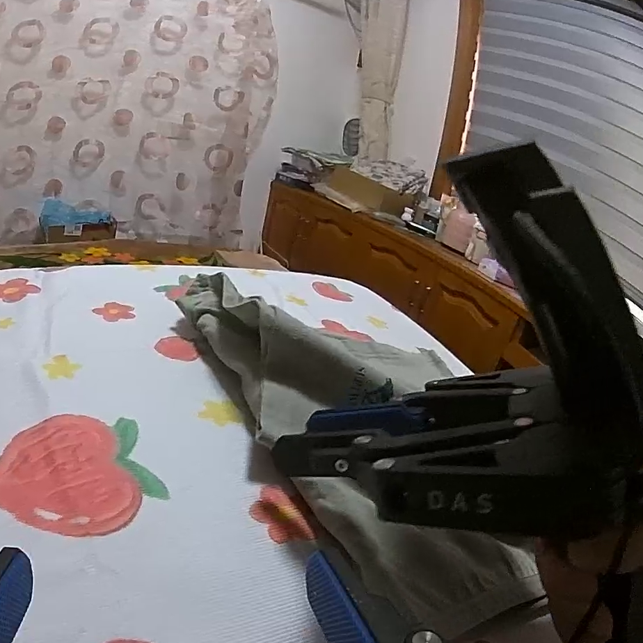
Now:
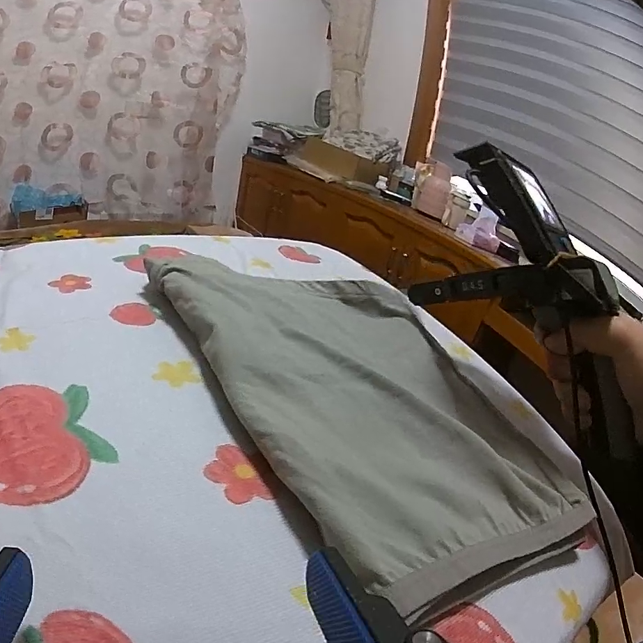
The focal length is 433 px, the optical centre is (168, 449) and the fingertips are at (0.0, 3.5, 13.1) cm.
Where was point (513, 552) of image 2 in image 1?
[525, 595]
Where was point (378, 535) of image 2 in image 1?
[406, 576]
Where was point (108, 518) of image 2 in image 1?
[157, 551]
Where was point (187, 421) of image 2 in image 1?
[231, 461]
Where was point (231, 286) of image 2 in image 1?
[271, 327]
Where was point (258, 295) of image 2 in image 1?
[297, 338]
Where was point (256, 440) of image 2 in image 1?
[297, 484]
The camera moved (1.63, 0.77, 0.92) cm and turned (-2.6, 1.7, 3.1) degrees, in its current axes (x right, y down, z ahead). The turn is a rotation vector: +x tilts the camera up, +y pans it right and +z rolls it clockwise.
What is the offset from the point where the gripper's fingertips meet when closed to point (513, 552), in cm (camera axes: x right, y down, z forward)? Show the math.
Match in image 1: (525, 595)
Lens distortion: too large to triangulate
Estimated depth ≈ 15.5 cm
Right of the camera ≈ 16.7 cm
Down from the camera ≈ 5.0 cm
Offset = (right, down, depth) − fingertips = (16.7, 5.0, 15.5) − (0.0, 3.5, 13.1) = (16.7, 1.5, 2.4) cm
Between the fingers? no
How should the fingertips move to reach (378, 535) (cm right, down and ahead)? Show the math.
Match in image 1: (406, 576)
Lens distortion: too large to triangulate
Estimated depth ≈ 15.9 cm
Right of the camera ≈ 8.6 cm
Down from the camera ≈ 3.5 cm
Offset = (right, down, depth) − fingertips = (8.6, 3.5, 15.9) − (0.0, 3.5, 13.1) = (8.6, 0.0, 2.8) cm
Between the fingers? no
